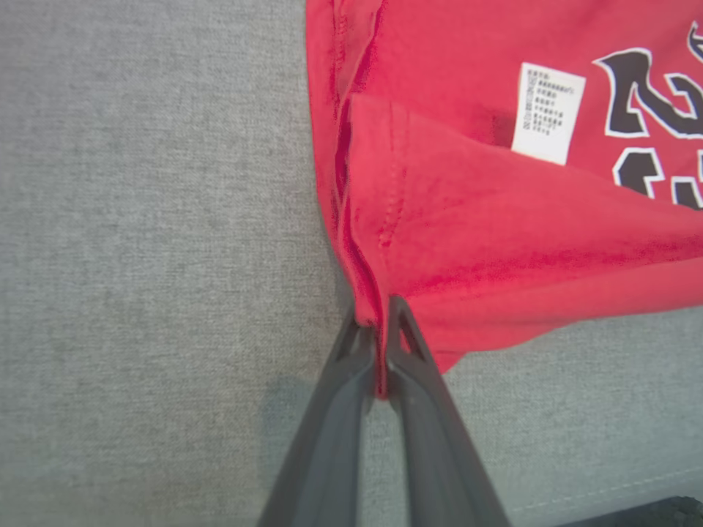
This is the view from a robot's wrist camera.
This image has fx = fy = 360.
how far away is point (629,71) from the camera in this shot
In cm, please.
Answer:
roughly 15.6 cm
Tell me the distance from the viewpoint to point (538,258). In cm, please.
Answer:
roughly 12.6 cm
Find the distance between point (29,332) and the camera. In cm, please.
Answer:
roughly 11.4 cm
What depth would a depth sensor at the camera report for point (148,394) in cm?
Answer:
roughly 11.4 cm
